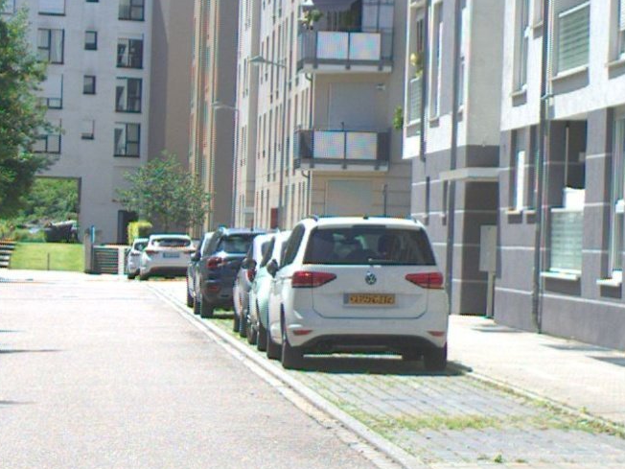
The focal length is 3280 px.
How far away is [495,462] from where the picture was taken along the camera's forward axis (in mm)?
20911

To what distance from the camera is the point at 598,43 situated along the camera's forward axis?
48.1m

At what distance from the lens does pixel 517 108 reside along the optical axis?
58376 mm

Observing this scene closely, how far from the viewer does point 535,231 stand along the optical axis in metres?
52.6
